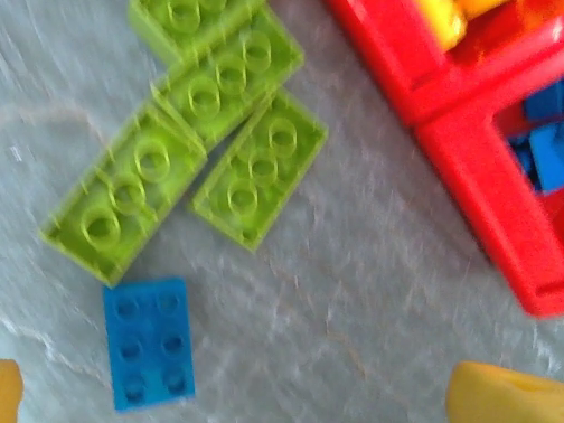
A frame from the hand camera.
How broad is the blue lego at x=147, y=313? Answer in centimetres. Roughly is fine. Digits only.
3
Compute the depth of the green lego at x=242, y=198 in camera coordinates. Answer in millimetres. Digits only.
184
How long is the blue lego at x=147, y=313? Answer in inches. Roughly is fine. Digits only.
2
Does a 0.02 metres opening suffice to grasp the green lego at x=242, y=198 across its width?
no
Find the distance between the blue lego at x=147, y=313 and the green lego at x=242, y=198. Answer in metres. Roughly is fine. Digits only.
0.06
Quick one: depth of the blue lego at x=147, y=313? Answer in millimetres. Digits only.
170
